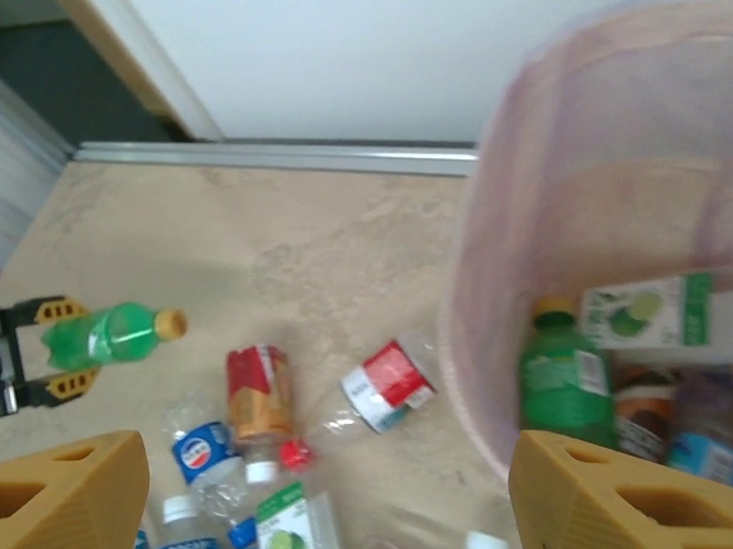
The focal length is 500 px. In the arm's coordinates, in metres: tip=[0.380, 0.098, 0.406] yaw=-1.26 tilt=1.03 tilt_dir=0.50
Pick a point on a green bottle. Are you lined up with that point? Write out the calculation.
Green bottle: at (562, 378)
Spot straight below the gripper: (465, 543)
Gap right in the image ≈ 0.084 m
Gap up in the image ≈ 0.097 m
Image right, in the arm's axes = (cos(yaw), sin(yaw)) = (cos(-1.26), sin(-1.26)) = (0.306, -0.952)
Image up, in the arm's axes = (-sin(yaw), cos(yaw)) = (0.952, 0.306)
Move = gap right × image right + gap up × image up = 0.084 × (0.306, -0.952) + 0.097 × (0.952, 0.306) = (0.118, -0.050) m
Goal = tip + move = (0.380, 0.098) + (0.118, -0.050) = (0.498, 0.048) m
Distance to move = √(0.118² + (-0.050)²) = 0.128 m
Lined up (within 0.02 m)? 0.128 ≥ 0.02, so no
